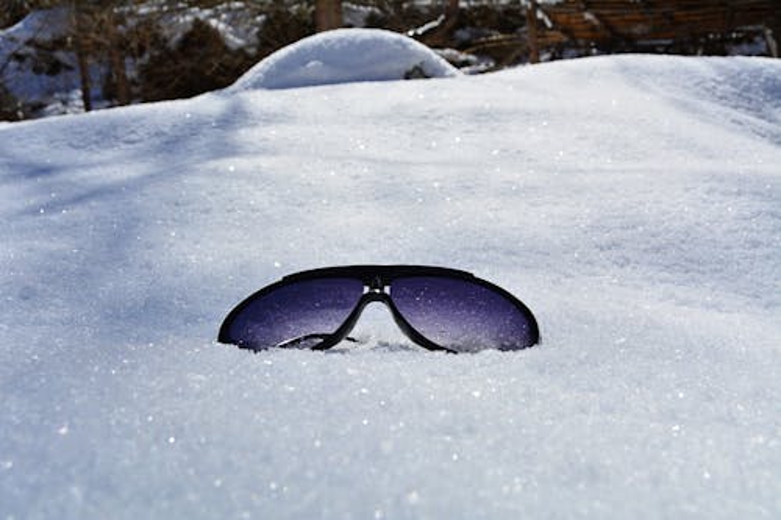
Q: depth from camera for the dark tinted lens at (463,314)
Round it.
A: Roughly 0.50 m.
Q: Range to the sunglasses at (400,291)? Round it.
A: Roughly 0.51 m.
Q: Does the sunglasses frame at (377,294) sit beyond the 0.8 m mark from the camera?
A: Nope.
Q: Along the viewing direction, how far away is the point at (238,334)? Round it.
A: Roughly 0.48 m.
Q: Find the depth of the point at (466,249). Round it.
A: Roughly 0.64 m.
